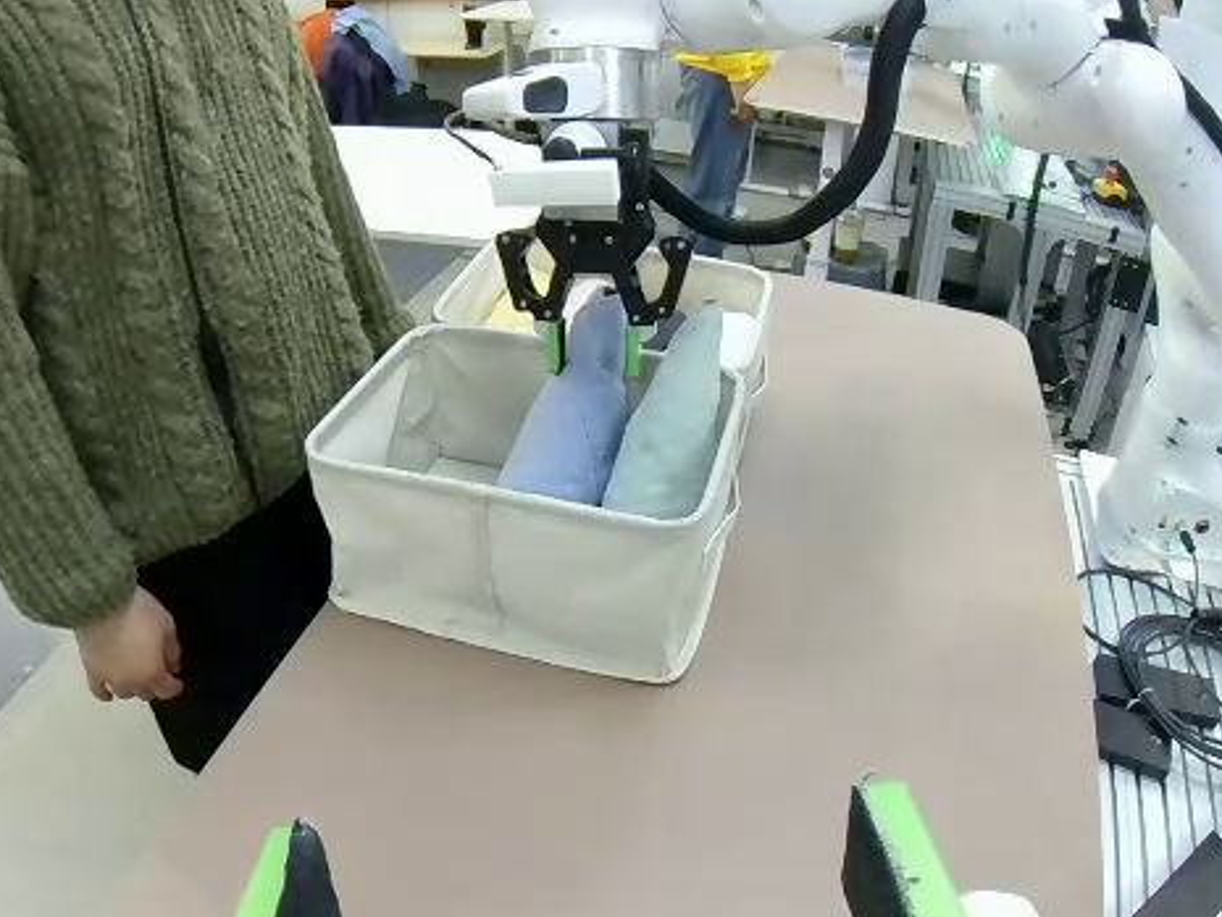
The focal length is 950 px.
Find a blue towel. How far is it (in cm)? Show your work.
Pixel: (563, 450)
Opposite edges: (541, 386), (627, 417)
Size in pixels = sqrt((627 - 541)**2 + (417 - 386)**2) = 91 px
True size ~ 6.8 cm
Distance = focal length * true size / size in pixels = 950 * 6.8 / 91 = 71.0 cm
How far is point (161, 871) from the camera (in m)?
0.549
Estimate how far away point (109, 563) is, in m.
0.612
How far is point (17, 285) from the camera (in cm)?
56.2
